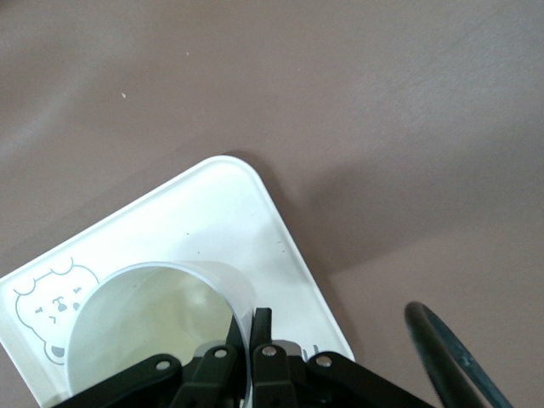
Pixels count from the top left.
Question: How far away from the viewer does the tray seen at 213,222 sit? No need to be exact. Use a full sentence.
Answer: The depth at the tray seen at 213,222 is 27 cm.

Question: So how far away from us is the surface at 511,390 in this picture? No need to be exact. Use a full sentence.
Answer: Along the camera's viewing axis, the surface at 511,390 is 26 cm out.

Question: Give an estimate of the distance between the surface at 232,212 and the tray seen at 213,222. No need to be exact. Use a full sentence.
Answer: The direct distance between the surface at 232,212 and the tray seen at 213,222 works out to 2 cm.

